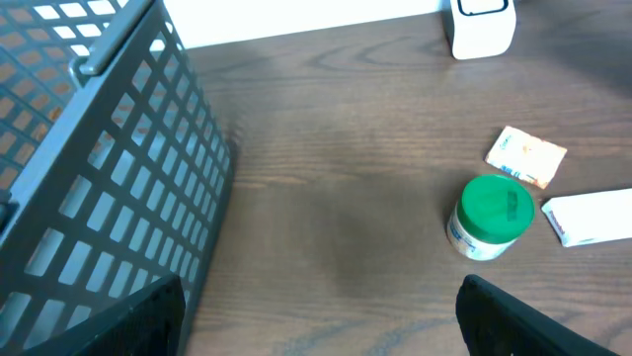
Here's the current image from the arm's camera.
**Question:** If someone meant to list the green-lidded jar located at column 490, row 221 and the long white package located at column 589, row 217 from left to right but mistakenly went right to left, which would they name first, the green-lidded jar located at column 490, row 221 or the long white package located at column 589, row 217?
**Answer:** the long white package

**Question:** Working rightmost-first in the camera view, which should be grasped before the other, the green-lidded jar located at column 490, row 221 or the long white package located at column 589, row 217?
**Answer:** the long white package

